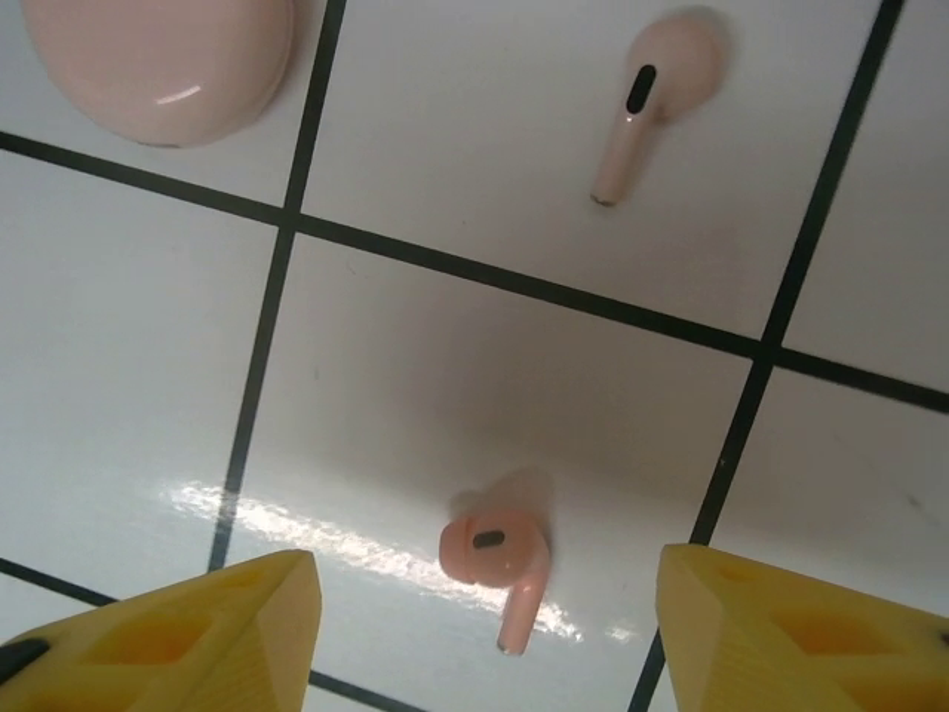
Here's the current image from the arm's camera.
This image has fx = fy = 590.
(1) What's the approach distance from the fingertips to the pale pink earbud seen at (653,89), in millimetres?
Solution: 41
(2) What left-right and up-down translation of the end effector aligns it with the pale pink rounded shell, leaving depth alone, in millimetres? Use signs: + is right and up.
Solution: (-57, +74)
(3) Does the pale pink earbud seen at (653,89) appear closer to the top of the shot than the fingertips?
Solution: yes
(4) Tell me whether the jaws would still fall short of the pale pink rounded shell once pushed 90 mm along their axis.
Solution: no
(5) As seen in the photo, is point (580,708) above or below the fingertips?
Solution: below
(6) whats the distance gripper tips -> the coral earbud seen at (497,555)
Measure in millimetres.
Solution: 19
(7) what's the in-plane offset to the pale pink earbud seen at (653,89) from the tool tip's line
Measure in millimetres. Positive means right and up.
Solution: (+28, +70)
